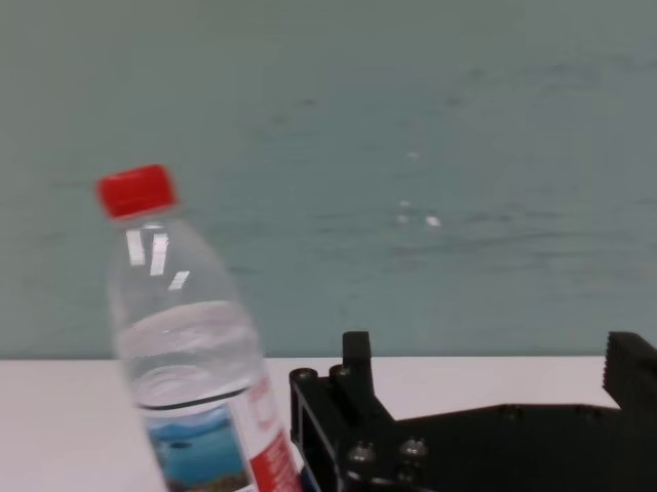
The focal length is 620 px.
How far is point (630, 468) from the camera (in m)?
0.104
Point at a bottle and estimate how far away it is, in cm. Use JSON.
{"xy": [186, 337], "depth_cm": 26.7}
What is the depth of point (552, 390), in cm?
46.1
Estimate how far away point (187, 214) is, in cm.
62.8
